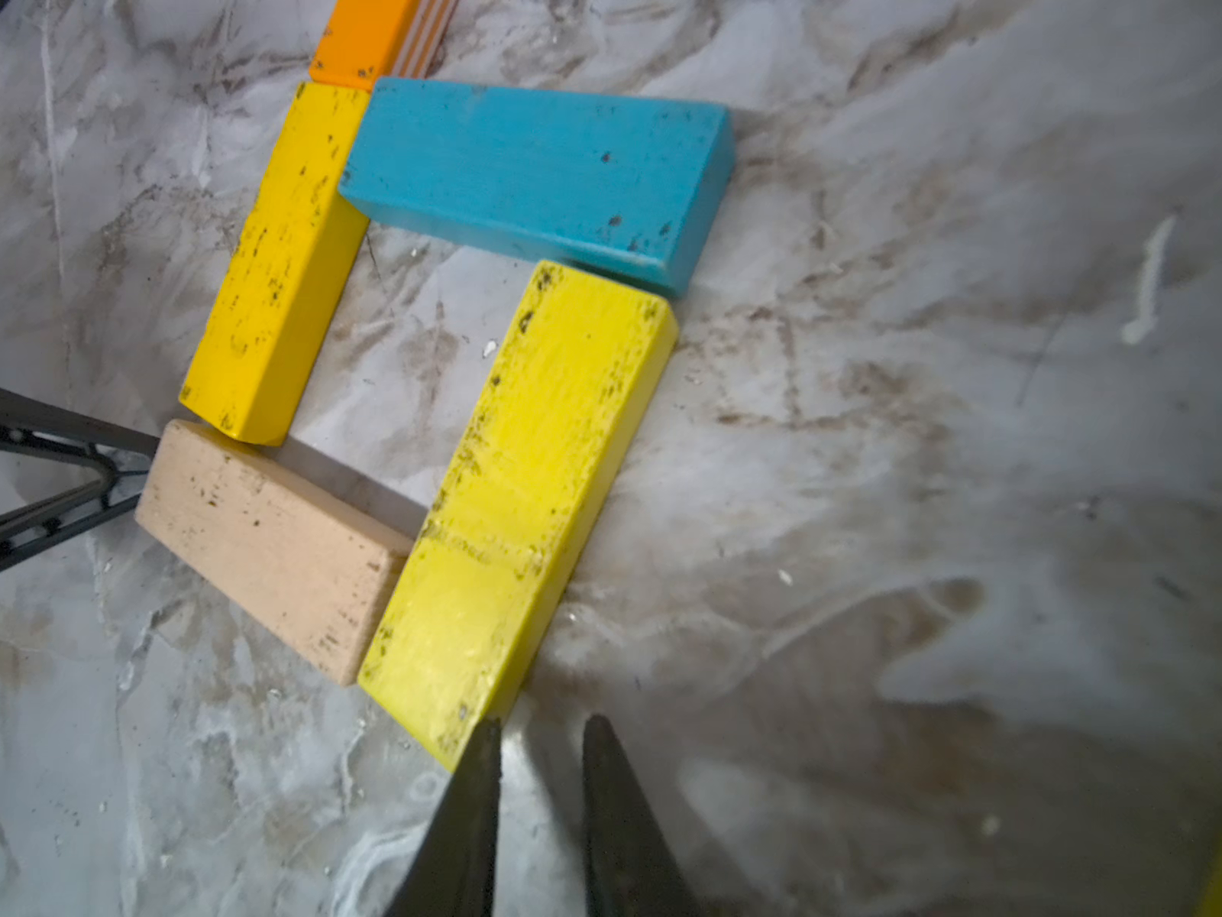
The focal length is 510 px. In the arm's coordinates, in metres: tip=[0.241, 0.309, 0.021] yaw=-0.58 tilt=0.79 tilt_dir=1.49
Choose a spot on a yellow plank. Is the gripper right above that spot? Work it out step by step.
Yellow plank: pixel (591, 335)
Going straight down, the gripper lands at: (559, 739)
Gap right in the picture ~ 0.014 m
Gap up in the picture ~ 0.069 m
Picture right, in the arm's axes = (cos(yaw), sin(yaw)) = (cos(-0.58), sin(-0.58)) = (0.836, -0.548)
Picture up, in the arm's axes = (-sin(yaw), cos(yaw)) = (0.548, 0.836)
Move = gap right * picture right + gap up * picture up = 0.014 * (0.836, -0.548) + 0.069 * (0.548, 0.836) = (0.050, 0.050) m
Goal = tip + move = (0.241, 0.309) + (0.050, 0.050) = (0.291, 0.359) m
Length of the move = sqrt(0.050**2 + 0.050**2) = 0.071 m
Lined up (within 0.02 m)? 0.071 >= 0.02, so no
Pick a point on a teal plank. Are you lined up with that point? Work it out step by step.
Teal plank: pixel (577, 179)
Going straight down, the gripper lands at: (559, 739)
Gap right in the picture ~ 0.012 m
Gap up in the picture ~ 0.099 m
Picture right, in the arm's axes = (cos(yaw), sin(yaw)) = (cos(-0.58), sin(-0.58)) = (0.836, -0.548)
Picture up, in the arm's axes = (-sin(yaw), cos(yaw)) = (0.548, 0.836)
Move = gap right * picture right + gap up * picture up = 0.012 * (0.836, -0.548) + 0.099 * (0.548, 0.836) = (0.064, 0.076) m
Goal = tip + move = (0.241, 0.309) + (0.064, 0.076) = (0.305, 0.385) m
Length of the move = sqrt(0.064**2 + 0.076**2) = 0.099 m
Lined up (within 0.02 m)? 0.099 >= 0.02, so no
